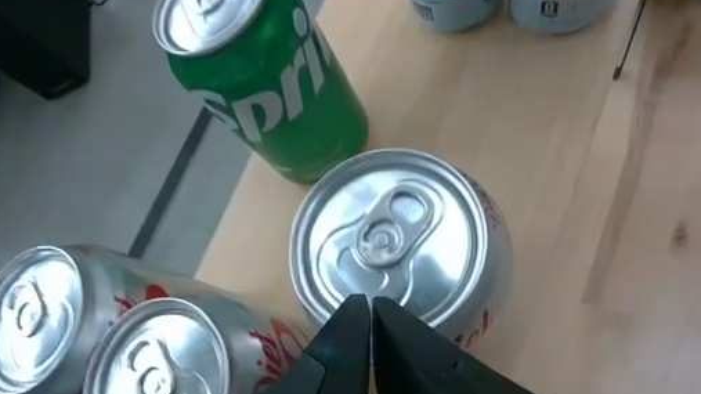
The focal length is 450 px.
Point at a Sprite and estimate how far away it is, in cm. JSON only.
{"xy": [252, 60], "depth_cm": 17.5}
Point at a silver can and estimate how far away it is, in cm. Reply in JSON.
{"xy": [400, 234], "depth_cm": 12.6}
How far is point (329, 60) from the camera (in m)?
0.207
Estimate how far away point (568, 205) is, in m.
0.220
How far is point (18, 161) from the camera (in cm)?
202.8
